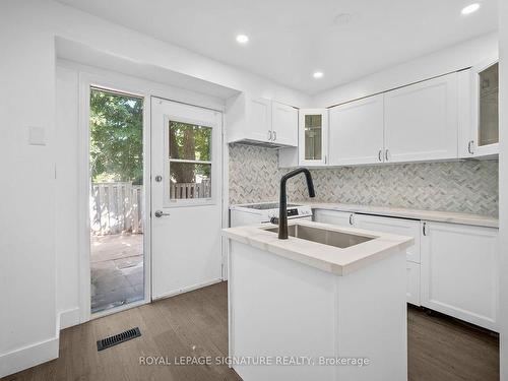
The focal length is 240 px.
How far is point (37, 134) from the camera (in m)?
1.674
